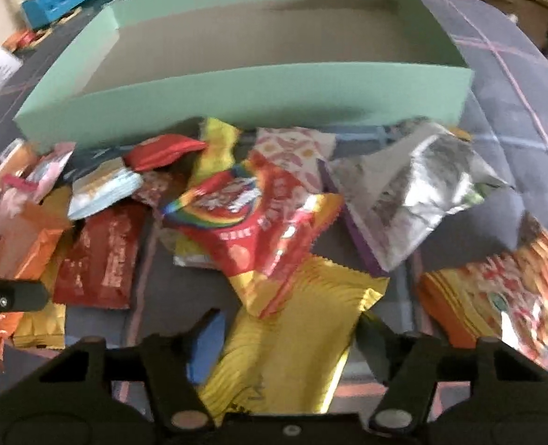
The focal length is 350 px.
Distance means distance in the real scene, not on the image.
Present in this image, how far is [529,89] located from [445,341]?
11.77 inches

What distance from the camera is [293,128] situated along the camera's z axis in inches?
10.05

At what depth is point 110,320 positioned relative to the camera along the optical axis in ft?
0.631

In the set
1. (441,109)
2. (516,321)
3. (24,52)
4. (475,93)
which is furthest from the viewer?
(24,52)

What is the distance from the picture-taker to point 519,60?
0.309 meters

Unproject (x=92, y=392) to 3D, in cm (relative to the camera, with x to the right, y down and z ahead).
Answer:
(-3.8, 3.4, 5.8)

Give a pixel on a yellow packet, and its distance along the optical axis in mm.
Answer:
[300,337], 139 mm

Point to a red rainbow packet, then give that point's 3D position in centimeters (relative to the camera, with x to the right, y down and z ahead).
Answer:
(249, 216), at (-1.3, -0.3, 18.1)

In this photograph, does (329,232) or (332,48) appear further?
(332,48)

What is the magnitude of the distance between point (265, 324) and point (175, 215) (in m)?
0.082

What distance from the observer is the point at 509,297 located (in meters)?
0.134

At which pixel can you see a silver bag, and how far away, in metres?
(411, 187), 0.175 metres

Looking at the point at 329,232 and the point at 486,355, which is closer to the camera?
the point at 486,355

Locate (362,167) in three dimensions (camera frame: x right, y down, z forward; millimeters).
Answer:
(54, -34, 207)

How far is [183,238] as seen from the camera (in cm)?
19.6

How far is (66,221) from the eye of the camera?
19.7 cm

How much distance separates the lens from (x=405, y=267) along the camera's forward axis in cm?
19.2

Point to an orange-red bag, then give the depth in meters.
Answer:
[510, 290], 0.135 meters

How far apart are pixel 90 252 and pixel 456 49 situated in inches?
11.80

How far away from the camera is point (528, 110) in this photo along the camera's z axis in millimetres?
258

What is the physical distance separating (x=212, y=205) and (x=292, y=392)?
107mm

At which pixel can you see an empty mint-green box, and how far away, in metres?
[229,84], 0.230 metres
